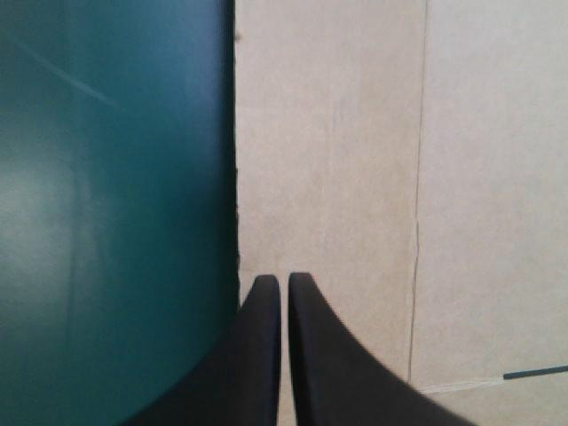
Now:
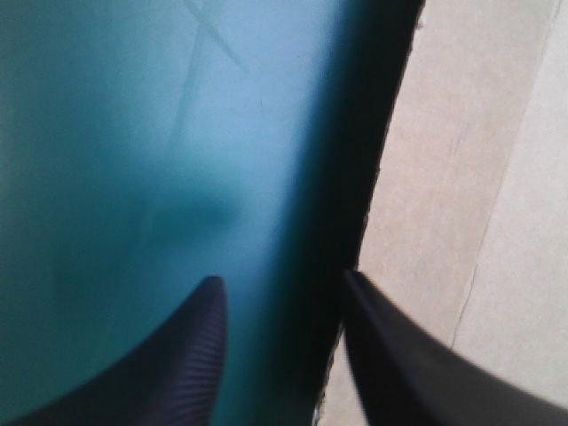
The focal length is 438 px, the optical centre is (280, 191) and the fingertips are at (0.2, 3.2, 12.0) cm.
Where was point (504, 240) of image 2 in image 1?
[444, 194]
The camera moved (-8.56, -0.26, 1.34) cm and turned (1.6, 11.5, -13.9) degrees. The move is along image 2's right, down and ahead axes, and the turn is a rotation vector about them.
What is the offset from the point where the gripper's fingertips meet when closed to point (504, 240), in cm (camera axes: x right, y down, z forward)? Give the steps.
Match in image 1: (444, 194)
Lens distortion: small
With the camera's turn undone = (444, 194) rotated by (-1.6, -11.5, 13.9) degrees = (344, 233)
Parallax in x = 344 - 504 = -160 px
Pixels from centre = 344 - 280 = 64 px
Depth = (focal length * move right - pixels from centre * move ahead) / parallax = (438 * (-8.56) - 64 * 1.34) / (-160) = (-3749.28 - 85.76) / (-160) = -3835.04 / (-160) = 24.0 cm
Right of the camera ~ 12.1 cm
Down from the camera ~ 2.7 cm
From the fingertips = (right, down, depth) - fingertips = (12.1, 2.7, 24.0) - (0.2, 3.2, 12.0) = (11.9, -0.5, 12.0) cm
If I closed now, would that point be between the fingertips? no
